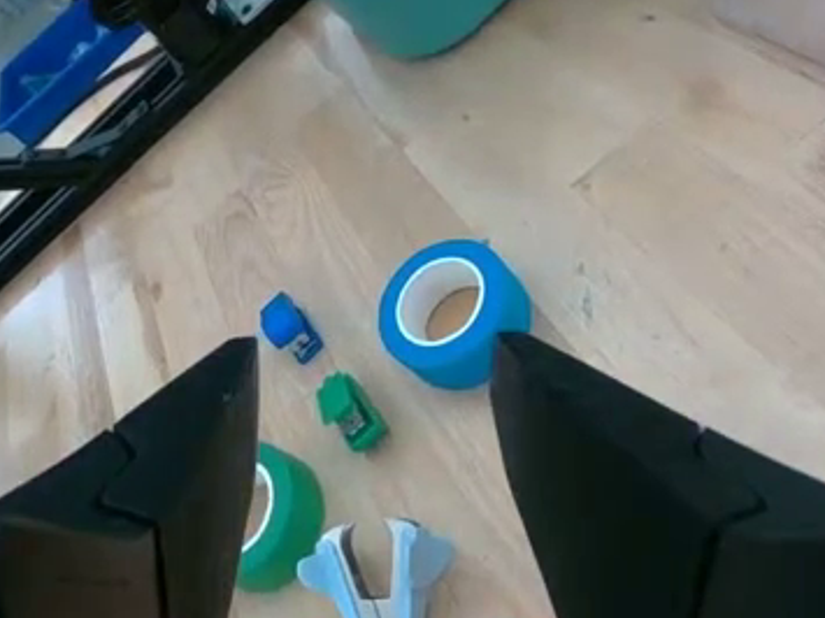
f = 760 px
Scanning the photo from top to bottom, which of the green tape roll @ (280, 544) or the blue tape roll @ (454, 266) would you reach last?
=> The green tape roll.
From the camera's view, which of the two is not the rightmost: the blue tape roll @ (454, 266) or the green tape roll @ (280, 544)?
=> The green tape roll.
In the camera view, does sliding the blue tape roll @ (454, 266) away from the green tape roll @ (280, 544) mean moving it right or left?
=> Right.
